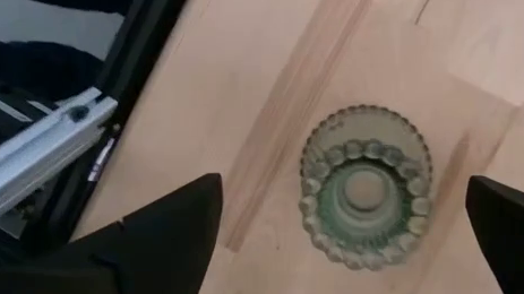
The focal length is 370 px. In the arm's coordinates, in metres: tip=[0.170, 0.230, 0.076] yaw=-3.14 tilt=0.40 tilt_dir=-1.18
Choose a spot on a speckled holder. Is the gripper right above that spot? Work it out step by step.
Speckled holder: at (372, 166)
Going straight down, the gripper lands at: (357, 175)
Error right in the picture ≈ 0.007 m
Error up in the picture ≈ 0.004 m
Picture right, in the arm's axes = (cos(yaw), sin(yaw)) = (cos(-3.14), sin(-3.14)) = (-1.000, -0.002)
Picture up, in the arm's axes = (-sin(yaw), cos(yaw)) = (0.002, -1.000)
Move = error right · picture right + error up · picture up = 0.007 · (-1.000, -0.002) + 0.004 · (0.002, -1.000) = (-0.007, -0.004) m
Goal = tip + move = (0.170, 0.230) + (-0.007, -0.004) = (0.163, 0.226) m
Length of the move = √((-0.007)² + (-0.004)²) = 0.008 m
Lined up (within 0.02 m)? 0.008 < 0.02, so yes
